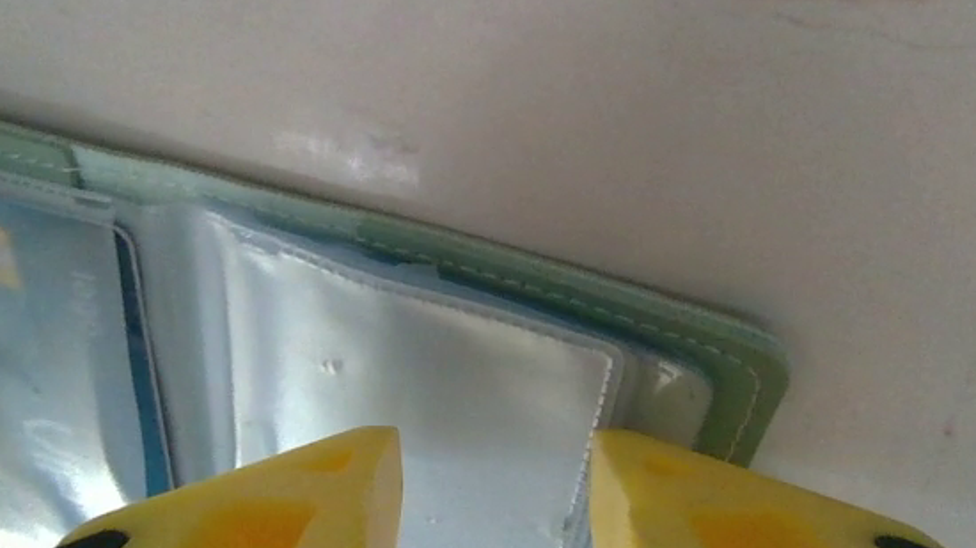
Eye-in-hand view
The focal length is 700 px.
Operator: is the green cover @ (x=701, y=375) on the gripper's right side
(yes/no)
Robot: Yes.
